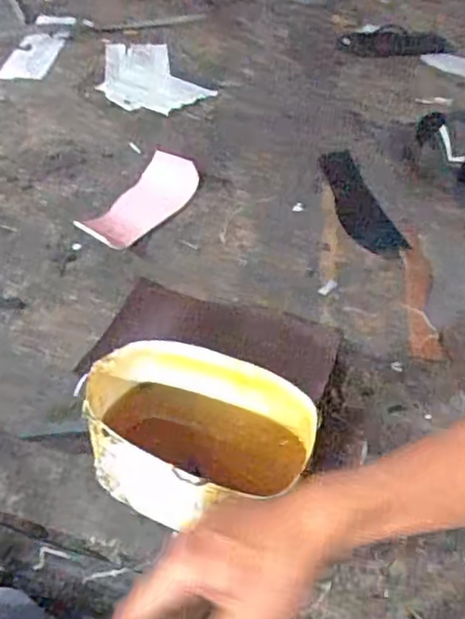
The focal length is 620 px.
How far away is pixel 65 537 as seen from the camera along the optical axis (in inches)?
23.06

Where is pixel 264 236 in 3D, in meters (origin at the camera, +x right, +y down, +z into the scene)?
(0.047, -0.106, 0.879)

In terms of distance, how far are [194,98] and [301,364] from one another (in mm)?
618

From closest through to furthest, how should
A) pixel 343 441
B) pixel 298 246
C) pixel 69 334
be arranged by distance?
pixel 343 441 → pixel 69 334 → pixel 298 246

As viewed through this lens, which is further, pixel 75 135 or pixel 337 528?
pixel 75 135

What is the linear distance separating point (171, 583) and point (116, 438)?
0.558 ft

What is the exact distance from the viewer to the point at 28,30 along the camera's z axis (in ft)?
4.071

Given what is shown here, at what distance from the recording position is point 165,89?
1120 mm

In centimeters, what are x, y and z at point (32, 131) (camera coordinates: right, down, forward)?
(-32.9, -29.6, 102.4)

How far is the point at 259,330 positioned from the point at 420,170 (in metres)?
0.432

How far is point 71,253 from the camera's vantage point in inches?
32.75

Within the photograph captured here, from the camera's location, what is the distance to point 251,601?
1.183 feet

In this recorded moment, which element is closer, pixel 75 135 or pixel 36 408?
pixel 36 408

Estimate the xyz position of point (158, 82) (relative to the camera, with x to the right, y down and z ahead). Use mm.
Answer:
(-137, -421, 1129)

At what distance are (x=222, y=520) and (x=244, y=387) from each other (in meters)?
0.202

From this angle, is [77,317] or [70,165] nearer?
[77,317]

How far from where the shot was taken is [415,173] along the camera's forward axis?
0.969 metres

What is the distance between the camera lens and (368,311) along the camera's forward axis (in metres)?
0.784

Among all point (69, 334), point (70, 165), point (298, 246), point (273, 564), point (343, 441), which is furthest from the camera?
point (70, 165)

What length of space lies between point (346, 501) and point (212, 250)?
20.67 inches

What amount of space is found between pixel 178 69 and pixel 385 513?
3.271 feet

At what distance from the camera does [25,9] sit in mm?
1272

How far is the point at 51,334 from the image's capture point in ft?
2.442
